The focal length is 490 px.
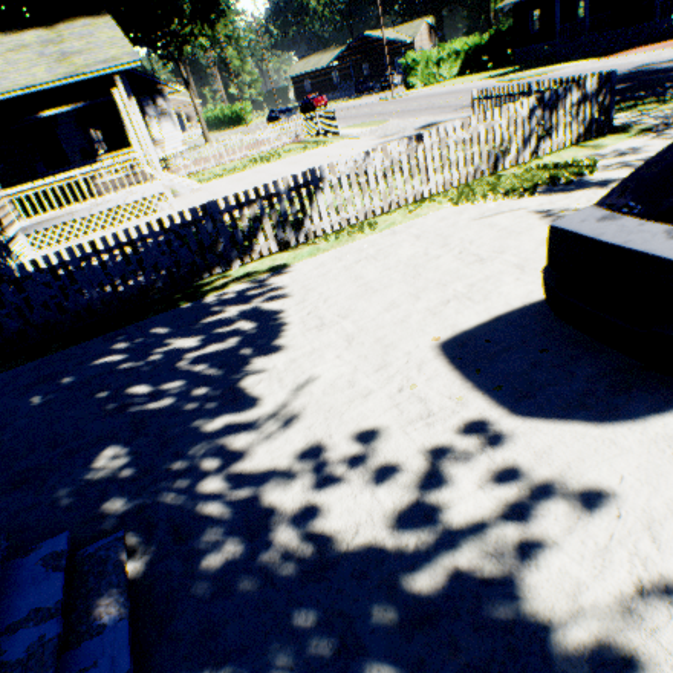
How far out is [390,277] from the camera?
23.7 feet

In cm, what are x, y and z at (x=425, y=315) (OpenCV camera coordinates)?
(107, -22, 587)

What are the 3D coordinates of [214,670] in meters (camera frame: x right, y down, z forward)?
(-0.68, 1.87, 2.60)

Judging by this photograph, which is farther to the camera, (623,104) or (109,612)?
(623,104)

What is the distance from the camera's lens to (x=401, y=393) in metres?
4.55

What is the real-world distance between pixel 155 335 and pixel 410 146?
6.27 m

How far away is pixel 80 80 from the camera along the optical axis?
15450 millimetres

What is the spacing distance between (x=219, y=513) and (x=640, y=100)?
53.7 feet

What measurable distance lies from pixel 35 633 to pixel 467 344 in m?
4.19

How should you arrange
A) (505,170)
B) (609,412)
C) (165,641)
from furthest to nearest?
1. (505,170)
2. (609,412)
3. (165,641)

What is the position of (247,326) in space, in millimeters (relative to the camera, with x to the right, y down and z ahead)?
(-1252, -114, 6896)

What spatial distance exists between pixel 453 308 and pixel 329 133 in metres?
23.4

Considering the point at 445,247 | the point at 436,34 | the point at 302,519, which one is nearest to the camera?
the point at 302,519

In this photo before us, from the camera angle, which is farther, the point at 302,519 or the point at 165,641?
the point at 302,519

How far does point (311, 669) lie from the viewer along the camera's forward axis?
97.7 inches

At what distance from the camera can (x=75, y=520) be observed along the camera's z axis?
4030 mm

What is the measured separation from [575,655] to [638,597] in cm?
48

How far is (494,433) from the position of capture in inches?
149

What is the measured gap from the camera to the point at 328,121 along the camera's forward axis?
2662 cm

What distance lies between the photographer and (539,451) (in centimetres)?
349

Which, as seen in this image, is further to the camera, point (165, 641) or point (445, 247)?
point (445, 247)

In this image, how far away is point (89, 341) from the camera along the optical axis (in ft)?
25.9

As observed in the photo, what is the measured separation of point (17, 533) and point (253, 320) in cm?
384
